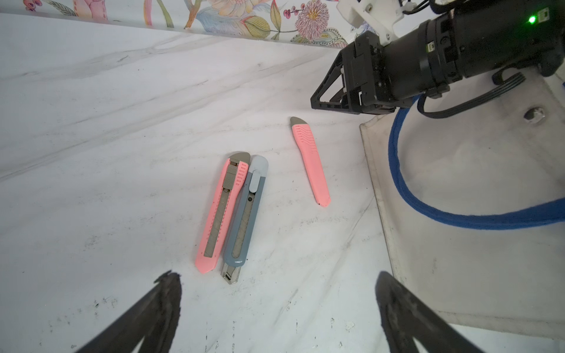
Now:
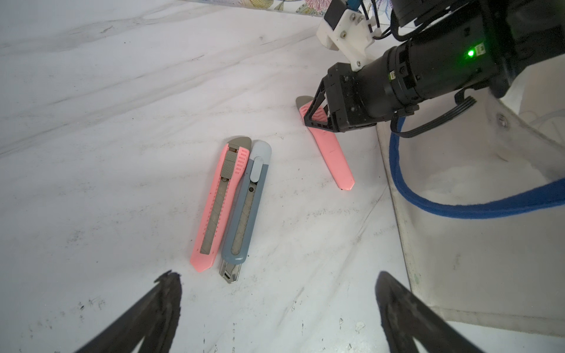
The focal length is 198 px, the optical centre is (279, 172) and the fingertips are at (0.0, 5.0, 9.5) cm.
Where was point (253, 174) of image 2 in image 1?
[251, 186]
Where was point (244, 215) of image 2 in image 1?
[243, 222]
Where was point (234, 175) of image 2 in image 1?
[234, 186]
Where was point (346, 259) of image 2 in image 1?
[336, 262]
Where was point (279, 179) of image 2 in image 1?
[275, 189]
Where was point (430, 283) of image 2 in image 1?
[415, 286]
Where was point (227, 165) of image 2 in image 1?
[229, 177]
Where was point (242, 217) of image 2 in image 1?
[242, 224]
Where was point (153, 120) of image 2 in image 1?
[163, 138]
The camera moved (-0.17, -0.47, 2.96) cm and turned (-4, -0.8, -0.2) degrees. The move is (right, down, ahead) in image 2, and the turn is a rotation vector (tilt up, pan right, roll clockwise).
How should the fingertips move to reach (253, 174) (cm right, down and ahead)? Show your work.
In image 1: (251, 186)
Lens distortion: small
Without the rotation = (251, 186) rotated by (4, 0.8, 0.2) degrees = (254, 172)
Parallax in y = 172 - 174 = -2 px, too small to triangulate
Depth: about 24.7 cm
Right of the camera = (x - centre x) * depth / focal length = (253 - 279) * 24.7 / 198 = -3.2 cm
Down from the camera = (y - centre y) * depth / focal length = (174 - 172) * 24.7 / 198 = 0.2 cm
From the fingertips = (right, down, depth) - fingertips = (-3.2, 0.2, 24.7) - (0.0, 5.0, 9.5) = (-3.2, -4.8, 15.2) cm
Between the fingers? no
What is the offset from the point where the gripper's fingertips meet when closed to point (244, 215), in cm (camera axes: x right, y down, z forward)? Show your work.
In image 1: (243, 222)
Lens distortion: small
Without the rotation = (243, 222) rotated by (4, 0.8, 0.2) degrees = (246, 207)
Parallax in y = 207 - 215 = -8 px, too small to triangulate
Depth: about 23.4 cm
Right of the camera: about -4.2 cm
Down from the camera: about 4.8 cm
From the fingertips = (right, down, depth) - fingertips = (-4.2, 4.8, 23.4) - (0.0, 5.0, 9.5) = (-4.2, -0.2, 13.9) cm
Between the fingers? no
